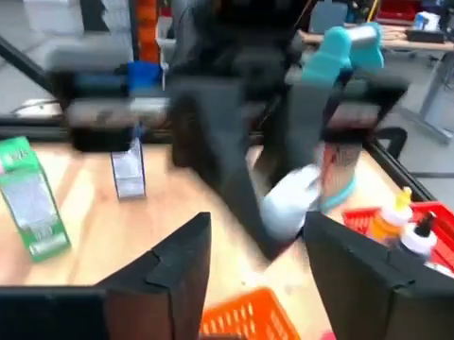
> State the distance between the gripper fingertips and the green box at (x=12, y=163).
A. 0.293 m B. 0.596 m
A
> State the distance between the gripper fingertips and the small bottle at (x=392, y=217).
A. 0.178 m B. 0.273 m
B
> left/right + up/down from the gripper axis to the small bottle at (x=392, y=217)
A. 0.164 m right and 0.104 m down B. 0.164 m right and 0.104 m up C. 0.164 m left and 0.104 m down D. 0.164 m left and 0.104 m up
A
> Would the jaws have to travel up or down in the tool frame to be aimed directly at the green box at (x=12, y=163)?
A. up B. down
B
